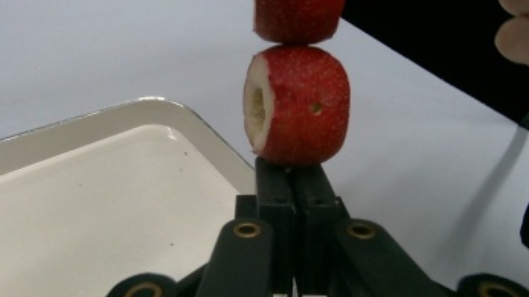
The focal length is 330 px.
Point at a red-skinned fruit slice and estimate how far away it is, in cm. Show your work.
Location: (296, 89)
Edges: (297, 46), (297, 166)
Size in the image = 166 - 46 = 120 px
Physical size ~ 3.3 cm
Distance from the camera = focal length * physical size / size in the image = 330 * 3.3 / 120 = 9.1 cm
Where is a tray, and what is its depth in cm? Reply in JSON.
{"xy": [84, 203], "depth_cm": 17.5}
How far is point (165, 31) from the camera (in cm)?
32.2
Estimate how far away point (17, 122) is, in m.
0.20
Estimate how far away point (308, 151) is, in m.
0.09
